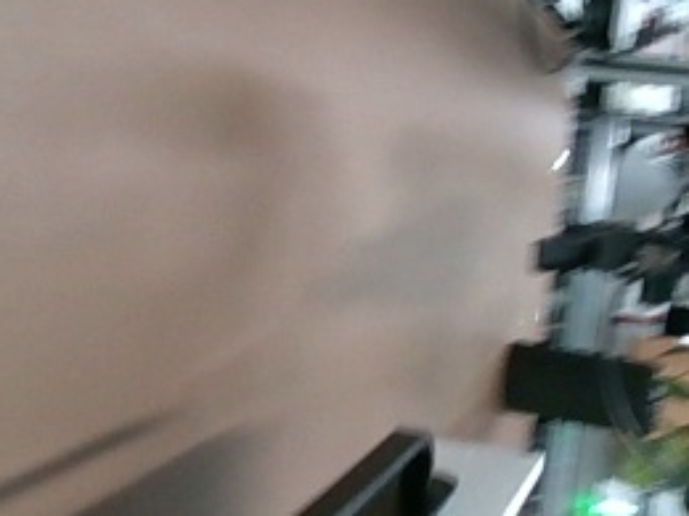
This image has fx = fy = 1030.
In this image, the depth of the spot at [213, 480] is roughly 587 millimetres.
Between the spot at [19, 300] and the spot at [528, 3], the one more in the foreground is the spot at [19, 300].
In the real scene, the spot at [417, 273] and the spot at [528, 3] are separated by 434 millimetres, point to point.
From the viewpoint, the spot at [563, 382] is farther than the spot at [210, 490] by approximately 705 millimetres.
